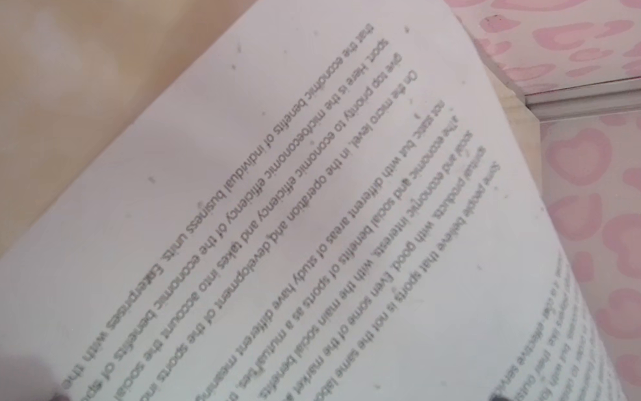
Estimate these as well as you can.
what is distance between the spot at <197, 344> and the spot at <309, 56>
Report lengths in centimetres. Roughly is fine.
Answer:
About 9 cm
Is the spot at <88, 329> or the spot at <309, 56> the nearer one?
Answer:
The spot at <88, 329>
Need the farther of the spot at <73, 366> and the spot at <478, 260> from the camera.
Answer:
The spot at <478, 260>
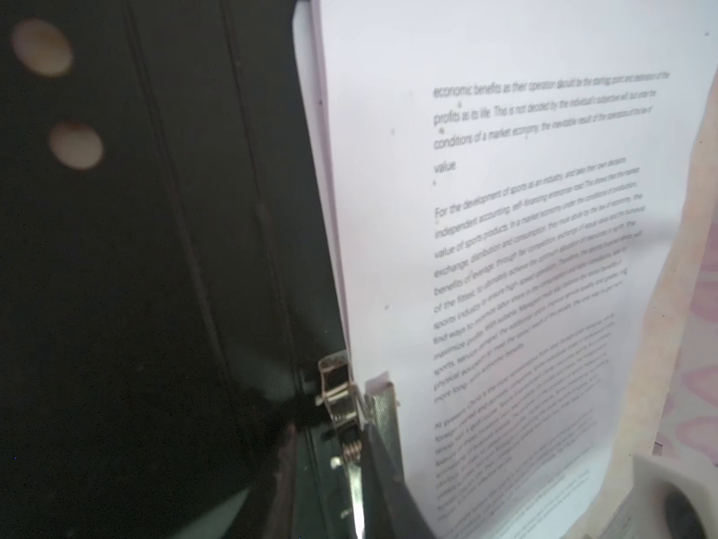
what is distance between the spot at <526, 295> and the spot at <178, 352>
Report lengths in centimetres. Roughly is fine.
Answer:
About 14 cm
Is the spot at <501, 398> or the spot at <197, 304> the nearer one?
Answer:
The spot at <197, 304>
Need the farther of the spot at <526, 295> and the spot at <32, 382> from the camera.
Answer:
The spot at <526, 295>
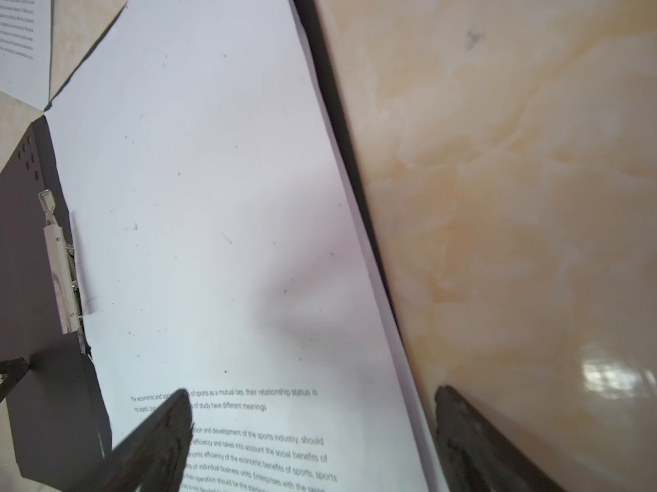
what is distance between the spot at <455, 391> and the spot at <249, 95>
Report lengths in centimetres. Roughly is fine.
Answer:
About 13 cm
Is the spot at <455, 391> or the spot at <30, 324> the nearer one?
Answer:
The spot at <455, 391>
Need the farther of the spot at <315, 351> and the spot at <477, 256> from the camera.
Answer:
The spot at <315, 351>
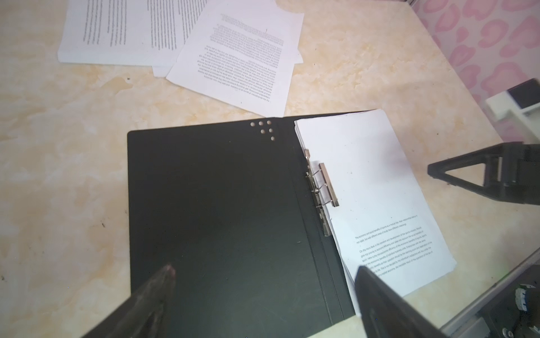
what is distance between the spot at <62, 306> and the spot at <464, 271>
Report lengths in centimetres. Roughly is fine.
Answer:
About 58 cm
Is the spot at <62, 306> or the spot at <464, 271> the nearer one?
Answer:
The spot at <62, 306>
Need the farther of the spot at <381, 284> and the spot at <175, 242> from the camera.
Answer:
The spot at <175, 242>
